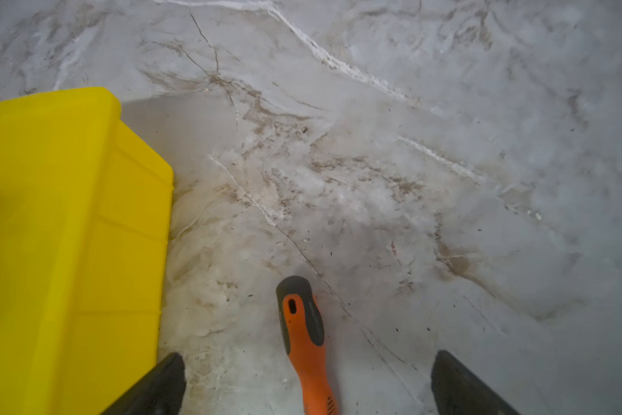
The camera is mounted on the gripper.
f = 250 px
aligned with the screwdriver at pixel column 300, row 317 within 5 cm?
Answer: yep
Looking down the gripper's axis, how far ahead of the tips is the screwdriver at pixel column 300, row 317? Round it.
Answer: Estimated 4 cm.
